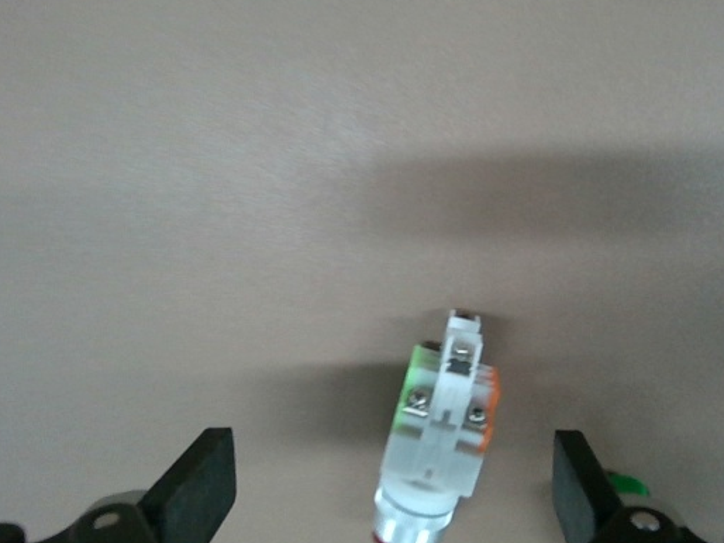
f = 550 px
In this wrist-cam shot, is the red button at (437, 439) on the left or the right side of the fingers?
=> Right, judging by the image.
